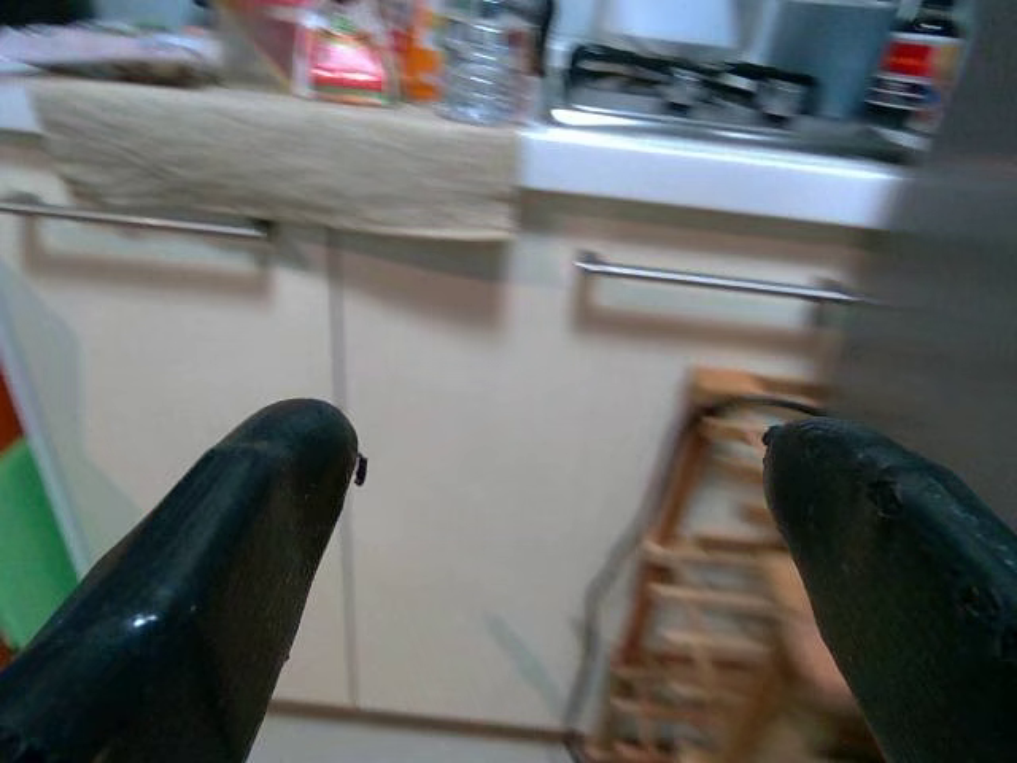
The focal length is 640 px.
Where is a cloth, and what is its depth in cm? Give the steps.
Pixel: (404, 170)
Opposite edges: (46, 137), (516, 181)
Span in the image = sqrt((516 - 46)^2 + (181 - 137)^2) = 472 px
True span ≈ 32.7 cm
Distance = focal length * true span / span in the image = 640 * 32.7 / 472 = 44.3 cm
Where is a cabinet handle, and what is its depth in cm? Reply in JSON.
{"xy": [588, 263], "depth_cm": 45.9}
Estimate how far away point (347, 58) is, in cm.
44.4
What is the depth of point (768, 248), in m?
0.455
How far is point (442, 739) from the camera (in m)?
0.848
